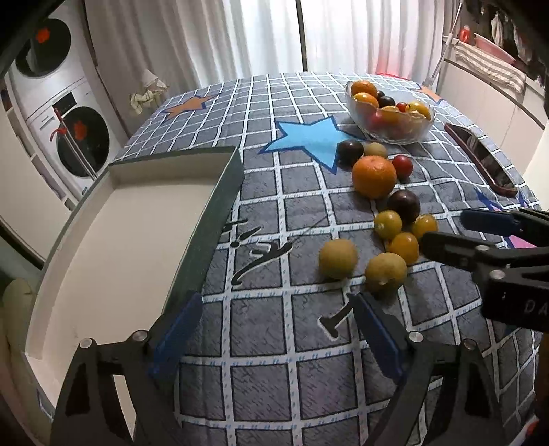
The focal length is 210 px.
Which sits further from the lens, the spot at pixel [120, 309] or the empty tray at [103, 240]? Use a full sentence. For the empty tray at [103, 240] versus the spot at pixel [120, 309], the deeper object is the empty tray at [103, 240].
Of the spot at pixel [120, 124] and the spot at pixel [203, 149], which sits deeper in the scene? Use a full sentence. Between the spot at pixel [120, 124] and the spot at pixel [203, 149], the more distant from the lens is the spot at pixel [120, 124].
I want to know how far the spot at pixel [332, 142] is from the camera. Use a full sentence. Looking through the camera, the spot at pixel [332, 142] is about 22.4 centimeters away.
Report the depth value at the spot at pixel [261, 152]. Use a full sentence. The spot at pixel [261, 152] is at a depth of 22.4 centimeters.
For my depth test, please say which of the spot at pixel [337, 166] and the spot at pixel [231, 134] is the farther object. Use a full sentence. Out of the spot at pixel [337, 166] and the spot at pixel [231, 134], the one further from the camera is the spot at pixel [231, 134].
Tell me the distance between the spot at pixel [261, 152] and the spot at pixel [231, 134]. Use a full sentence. A straight line from the spot at pixel [261, 152] to the spot at pixel [231, 134] would be 7.3 centimeters long.
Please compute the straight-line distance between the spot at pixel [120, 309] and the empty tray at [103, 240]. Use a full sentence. The empty tray at [103, 240] lies at a distance from the spot at pixel [120, 309] of about 9.8 centimeters.
